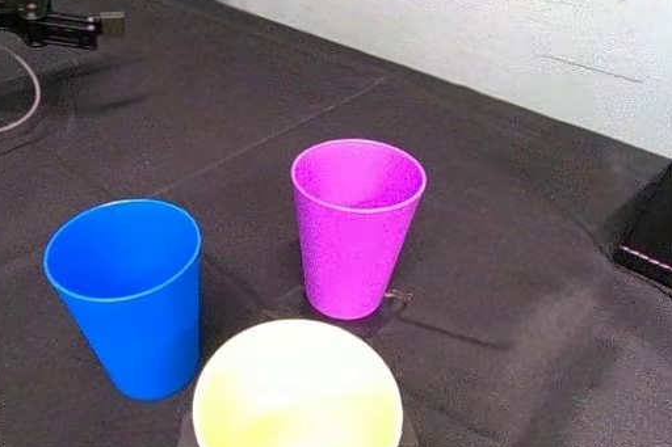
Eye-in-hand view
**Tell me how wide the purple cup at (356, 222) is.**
Roughly 0.053 metres.

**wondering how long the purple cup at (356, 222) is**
Roughly 0.093 metres.

